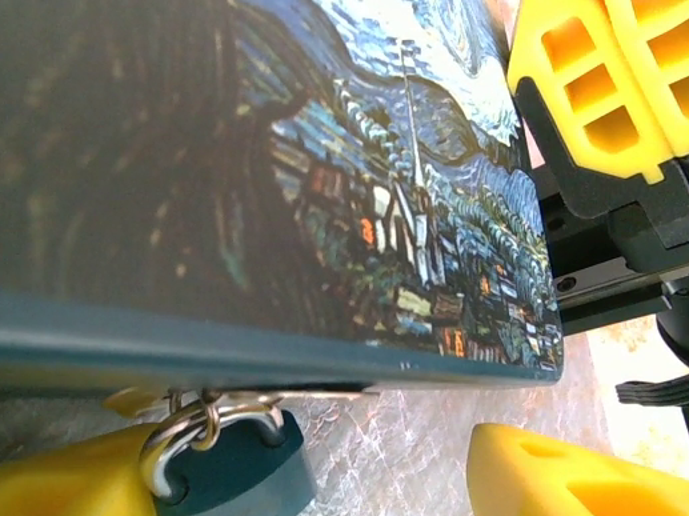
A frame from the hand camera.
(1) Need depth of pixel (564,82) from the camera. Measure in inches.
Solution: Roughly 5.0 in.
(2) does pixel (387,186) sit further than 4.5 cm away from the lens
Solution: Yes.
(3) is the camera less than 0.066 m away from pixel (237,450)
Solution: No.
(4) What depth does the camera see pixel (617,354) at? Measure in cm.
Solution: Roughly 60.2 cm.
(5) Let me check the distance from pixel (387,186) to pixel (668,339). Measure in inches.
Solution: Roughly 5.7 in.
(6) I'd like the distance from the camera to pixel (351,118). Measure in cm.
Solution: Roughly 6.8 cm.
